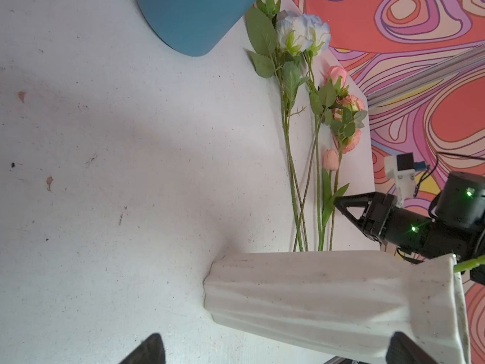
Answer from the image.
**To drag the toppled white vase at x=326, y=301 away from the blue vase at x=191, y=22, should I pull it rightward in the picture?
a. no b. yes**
b.

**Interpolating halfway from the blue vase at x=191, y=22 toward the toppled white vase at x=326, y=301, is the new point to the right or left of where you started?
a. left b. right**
b.

